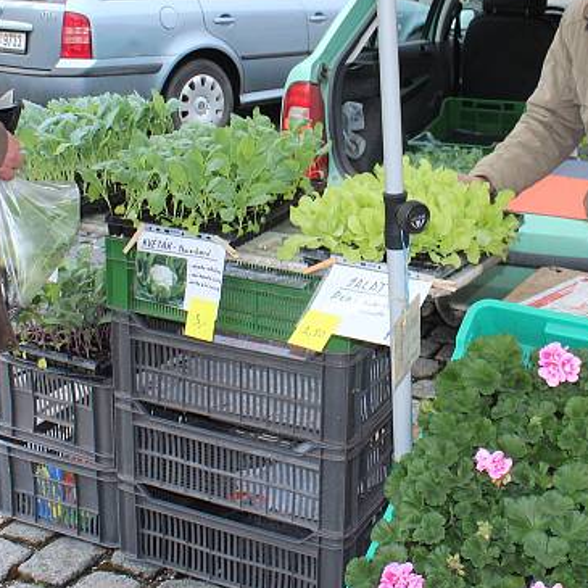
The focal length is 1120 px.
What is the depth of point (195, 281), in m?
2.78
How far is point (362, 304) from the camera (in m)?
2.48
